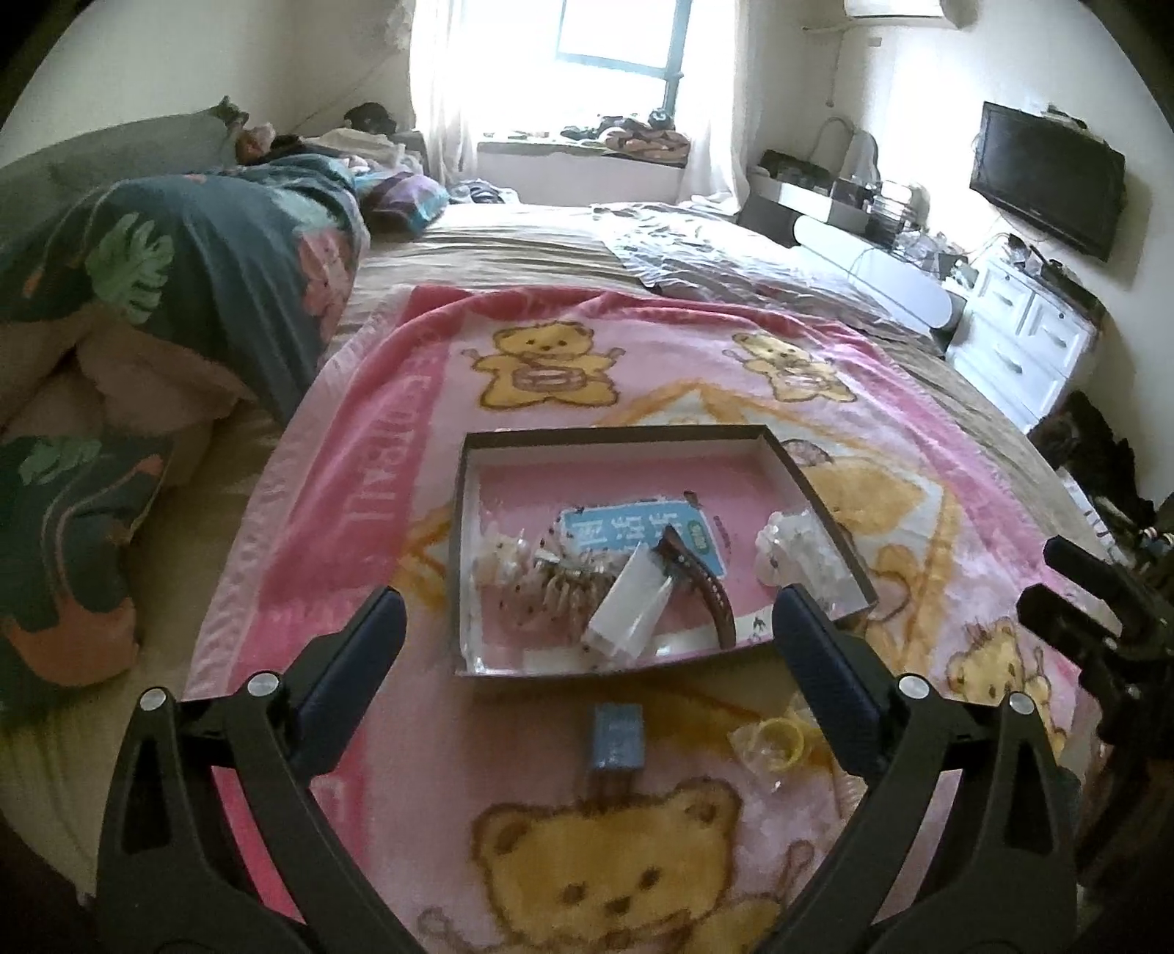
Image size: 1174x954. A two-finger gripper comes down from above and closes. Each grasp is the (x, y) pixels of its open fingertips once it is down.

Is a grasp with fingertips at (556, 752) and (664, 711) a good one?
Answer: Yes

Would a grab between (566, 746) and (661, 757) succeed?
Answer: Yes

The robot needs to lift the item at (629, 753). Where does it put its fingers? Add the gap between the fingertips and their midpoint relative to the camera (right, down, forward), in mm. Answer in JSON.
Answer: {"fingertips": [[572, 742], [657, 743]], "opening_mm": 50, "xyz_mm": [16, 161, 229]}

